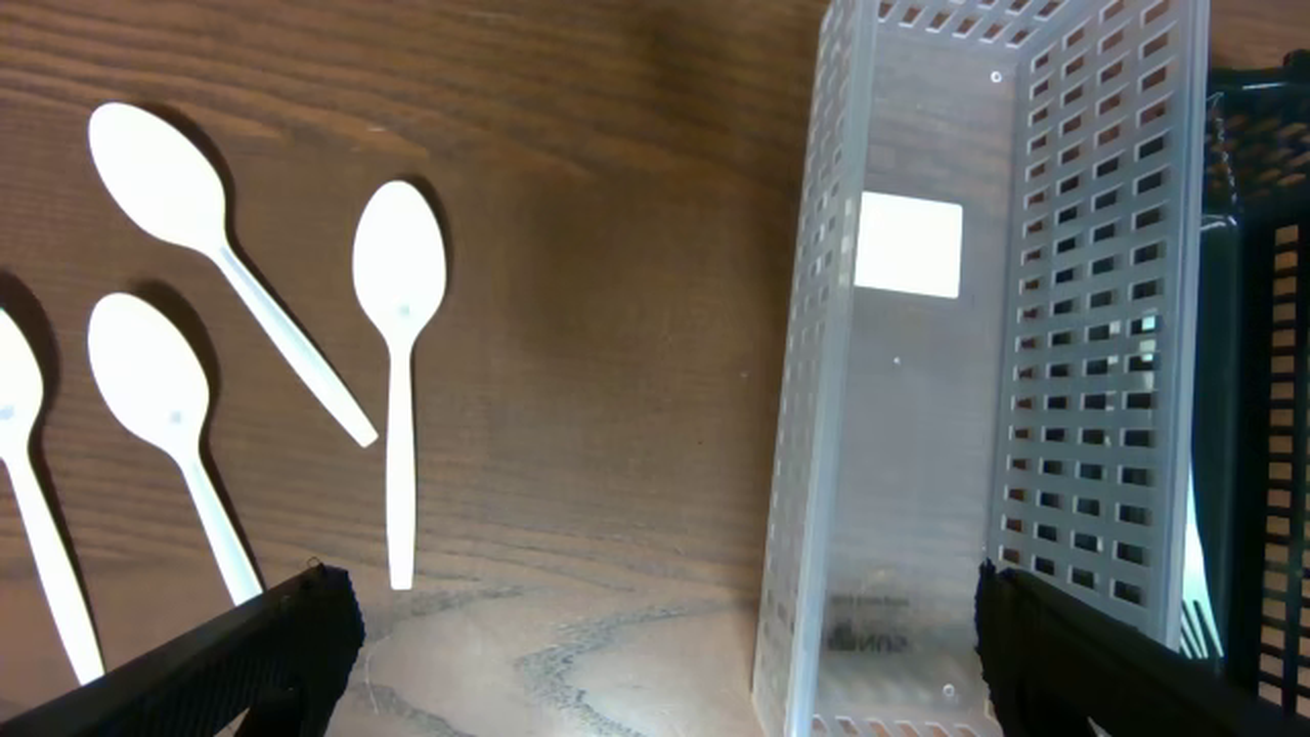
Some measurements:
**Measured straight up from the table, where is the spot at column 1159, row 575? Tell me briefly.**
It's 3.7 inches up.

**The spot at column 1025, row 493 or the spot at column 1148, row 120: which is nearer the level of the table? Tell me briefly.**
The spot at column 1025, row 493 is lower.

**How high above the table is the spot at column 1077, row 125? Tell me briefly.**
It's 1.4 inches up.

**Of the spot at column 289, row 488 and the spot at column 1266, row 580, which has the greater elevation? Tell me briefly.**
The spot at column 1266, row 580 is higher.

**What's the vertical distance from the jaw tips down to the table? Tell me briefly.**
I'd estimate 7.8 inches.

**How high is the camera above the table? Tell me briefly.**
It's 11.6 inches up.

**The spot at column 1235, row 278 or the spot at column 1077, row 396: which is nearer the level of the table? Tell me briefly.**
It's the spot at column 1235, row 278.

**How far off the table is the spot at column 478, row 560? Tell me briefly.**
Its height is 0.0 inches.

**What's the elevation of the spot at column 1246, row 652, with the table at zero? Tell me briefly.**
Its height is 0.7 inches.

